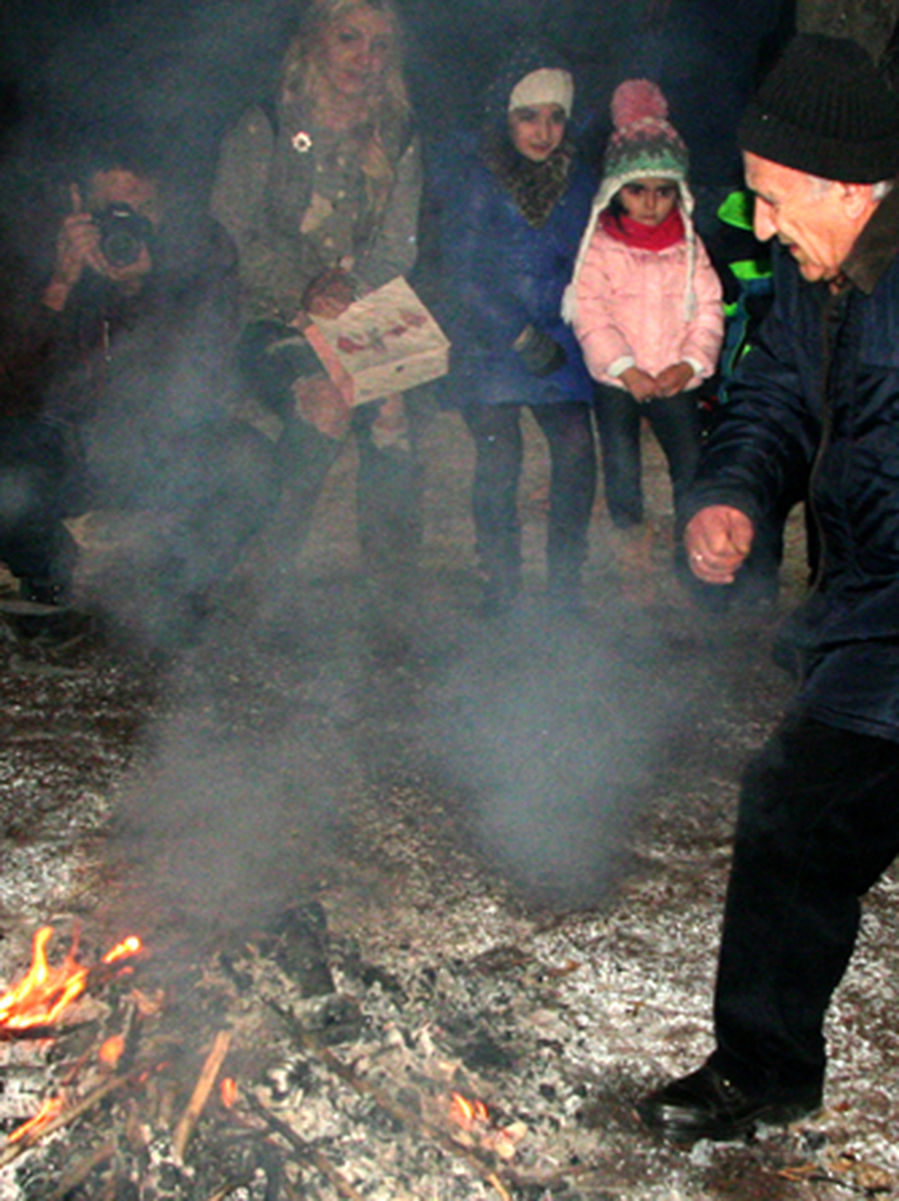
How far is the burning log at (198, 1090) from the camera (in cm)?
275.0
